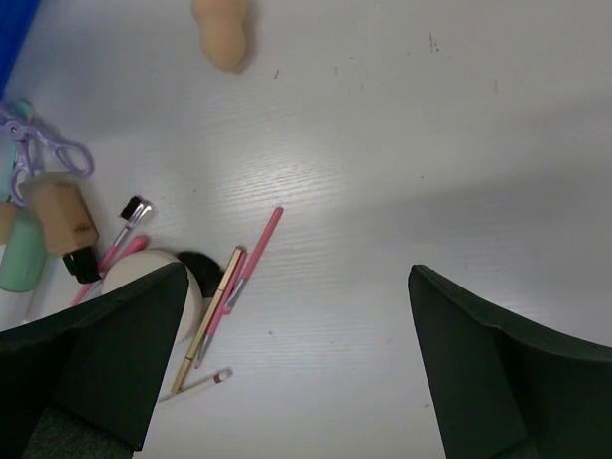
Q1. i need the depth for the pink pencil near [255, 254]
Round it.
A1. The camera is 32 cm from the pink pencil near [255, 254].

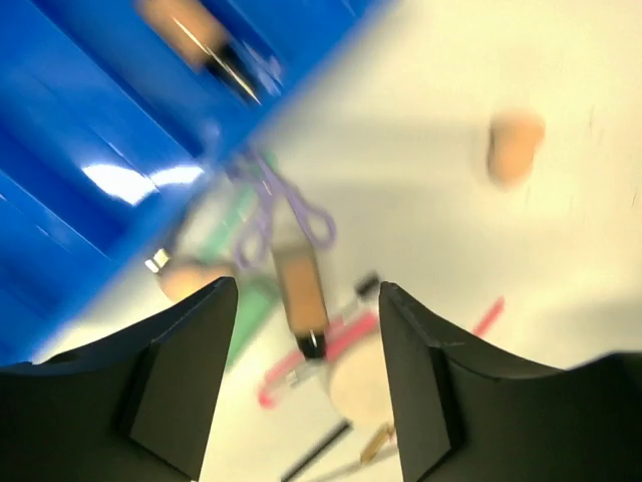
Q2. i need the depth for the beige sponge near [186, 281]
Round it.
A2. The camera is 29 cm from the beige sponge near [186, 281].

